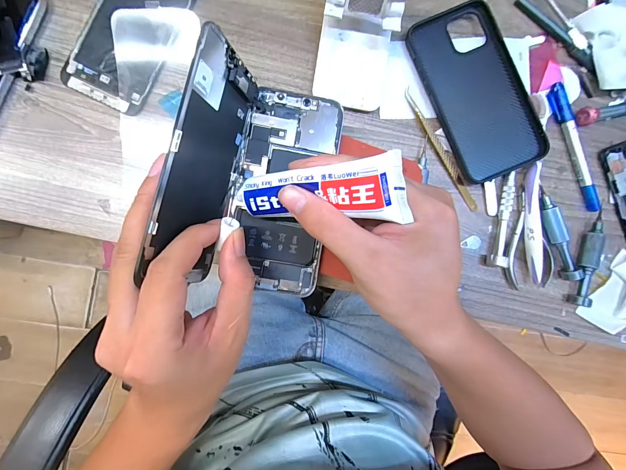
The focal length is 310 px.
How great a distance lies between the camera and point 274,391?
0.375 metres

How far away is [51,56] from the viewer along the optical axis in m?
0.273

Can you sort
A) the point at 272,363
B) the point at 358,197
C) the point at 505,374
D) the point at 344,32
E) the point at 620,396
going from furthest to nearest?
the point at 620,396 → the point at 272,363 → the point at 344,32 → the point at 505,374 → the point at 358,197

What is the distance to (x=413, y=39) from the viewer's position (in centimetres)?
29.6

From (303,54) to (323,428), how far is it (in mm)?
361

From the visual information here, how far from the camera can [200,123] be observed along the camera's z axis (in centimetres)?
18.7

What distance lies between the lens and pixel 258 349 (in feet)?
1.371

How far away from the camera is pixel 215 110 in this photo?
0.199 meters

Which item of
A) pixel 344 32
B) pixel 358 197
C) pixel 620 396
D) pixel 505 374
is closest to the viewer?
pixel 358 197

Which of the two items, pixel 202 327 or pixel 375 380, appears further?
pixel 375 380

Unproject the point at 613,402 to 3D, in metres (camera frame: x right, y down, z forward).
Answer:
(1.093, 0.609, 1.154)

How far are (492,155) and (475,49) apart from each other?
103 millimetres

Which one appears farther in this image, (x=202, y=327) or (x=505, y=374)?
(x=505, y=374)

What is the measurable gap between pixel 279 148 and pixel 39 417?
0.394 metres

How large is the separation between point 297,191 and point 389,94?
17.2cm

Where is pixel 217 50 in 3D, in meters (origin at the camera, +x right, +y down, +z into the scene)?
(-0.058, -0.112, 0.187)

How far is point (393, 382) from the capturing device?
0.440 m

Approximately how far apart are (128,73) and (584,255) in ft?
1.532

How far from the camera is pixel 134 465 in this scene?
0.229 metres

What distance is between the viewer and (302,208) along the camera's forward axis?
0.191 metres

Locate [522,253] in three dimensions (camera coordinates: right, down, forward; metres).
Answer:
(0.206, 0.018, 0.309)

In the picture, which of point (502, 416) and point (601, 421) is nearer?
point (502, 416)

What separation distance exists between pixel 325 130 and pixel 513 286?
0.778 feet
